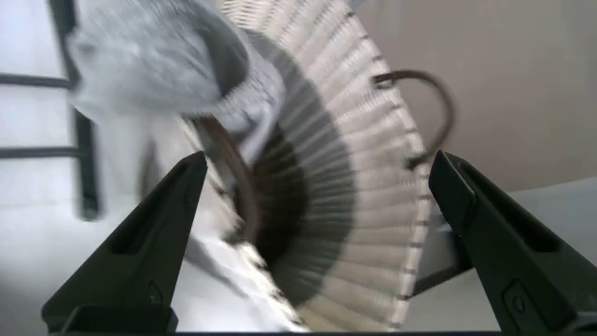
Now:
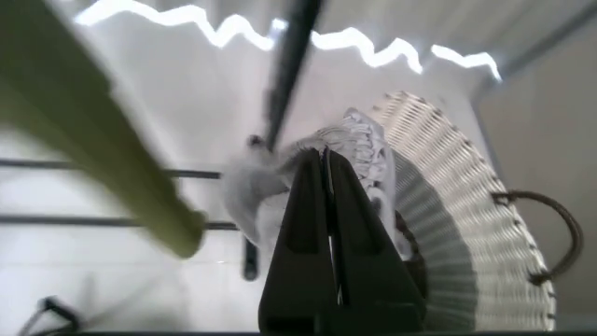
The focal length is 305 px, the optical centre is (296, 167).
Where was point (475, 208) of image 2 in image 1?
[355, 99]
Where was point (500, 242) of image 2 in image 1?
[379, 133]
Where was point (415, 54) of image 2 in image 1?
out of view
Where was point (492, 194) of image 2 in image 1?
[374, 78]
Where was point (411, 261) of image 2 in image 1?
[287, 175]
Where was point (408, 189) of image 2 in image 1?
[283, 87]
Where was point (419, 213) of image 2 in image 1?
[297, 116]
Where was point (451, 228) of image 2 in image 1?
[330, 127]
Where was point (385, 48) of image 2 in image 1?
out of view
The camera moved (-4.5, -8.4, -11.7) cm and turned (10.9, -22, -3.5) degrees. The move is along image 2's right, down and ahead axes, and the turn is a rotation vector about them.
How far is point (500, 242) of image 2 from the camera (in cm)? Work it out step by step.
In image 1: (379, 133)
Lens distortion: small
With the camera's turn undone = (379, 133) rotated by (-10.9, 22, 3.5) degrees = (528, 201)
Shift in y = 201 - 242 = -41 px
Pixels from centre = 201 - 167 = 34 px
Depth = (focal length · move down - pixels from centre · move ahead) / shift = (305 · (-8.4) - 34 · (-11.7)) / (-41) = (-2562 - (-397.8)) / (-41) = -2164.2 / (-41) = 52.8 cm
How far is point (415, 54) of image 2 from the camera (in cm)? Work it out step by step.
In image 1: out of view, so can't triangulate
Depth by eye ≈ 121.2 cm
